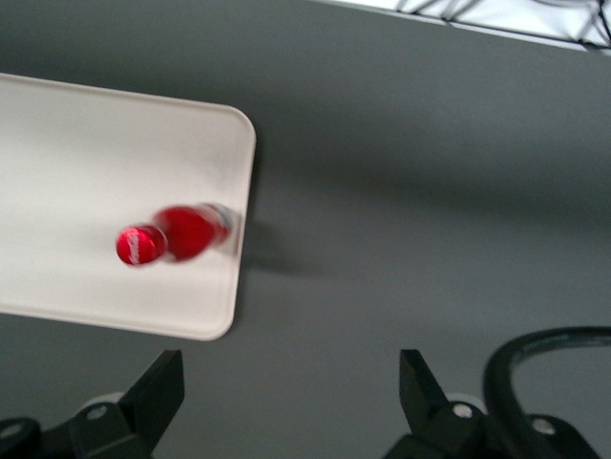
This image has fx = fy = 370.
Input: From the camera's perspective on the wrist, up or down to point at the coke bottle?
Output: Up.
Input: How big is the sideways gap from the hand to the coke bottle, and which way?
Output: 9.5cm to the left.
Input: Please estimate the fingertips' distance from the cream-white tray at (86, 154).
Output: Roughly 39.4cm.
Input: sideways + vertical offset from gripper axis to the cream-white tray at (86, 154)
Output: 25.2cm to the left / 10.6cm up.
